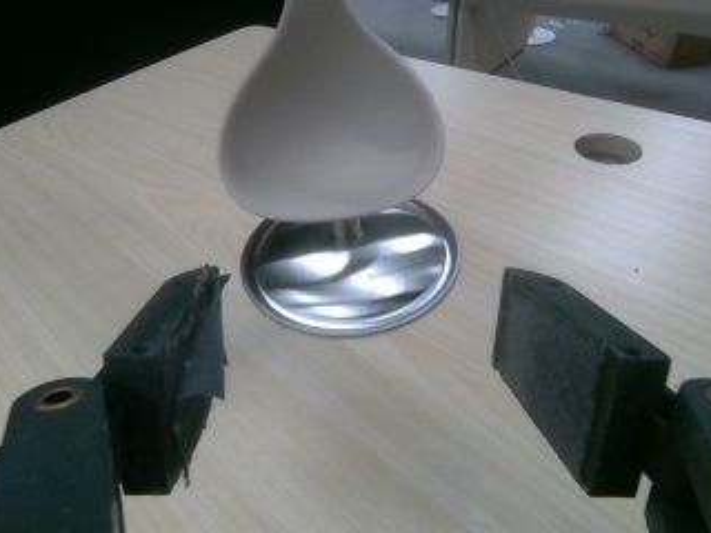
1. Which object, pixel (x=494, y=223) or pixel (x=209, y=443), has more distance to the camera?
Pixel (x=494, y=223).
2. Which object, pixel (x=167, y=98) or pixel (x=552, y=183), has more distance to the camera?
Pixel (x=167, y=98).
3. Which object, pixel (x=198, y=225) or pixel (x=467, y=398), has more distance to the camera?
Pixel (x=198, y=225).
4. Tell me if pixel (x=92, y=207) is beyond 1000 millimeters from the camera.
No.
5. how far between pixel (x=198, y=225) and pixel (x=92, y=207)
Roughly 107 millimeters.
